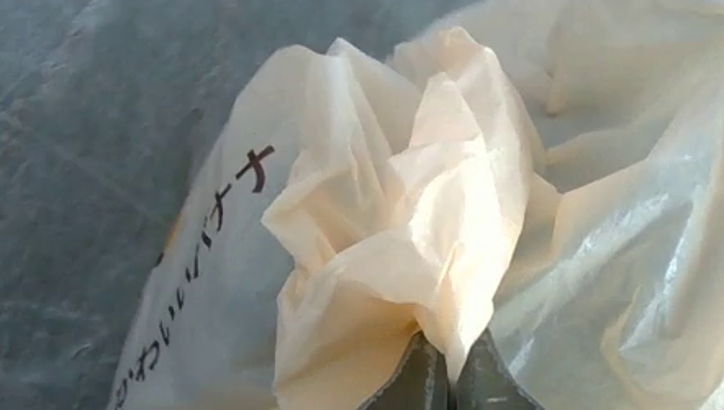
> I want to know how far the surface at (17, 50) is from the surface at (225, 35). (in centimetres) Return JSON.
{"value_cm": 7.7}
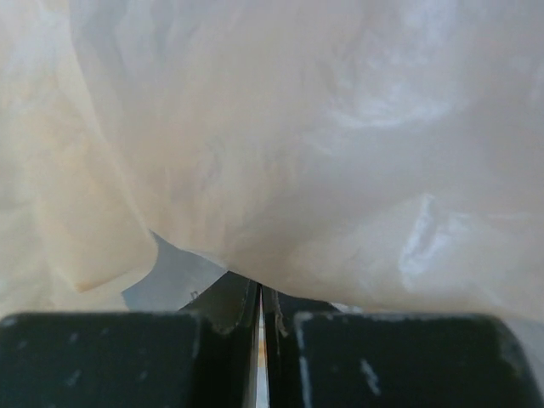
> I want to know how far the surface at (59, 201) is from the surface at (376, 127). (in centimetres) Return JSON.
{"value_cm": 17.1}
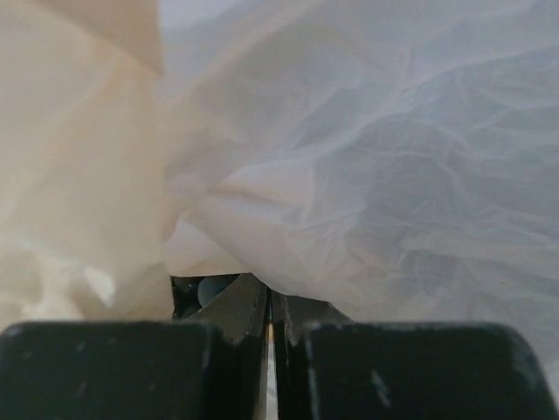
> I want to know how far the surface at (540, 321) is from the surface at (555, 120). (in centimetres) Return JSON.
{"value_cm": 7.6}
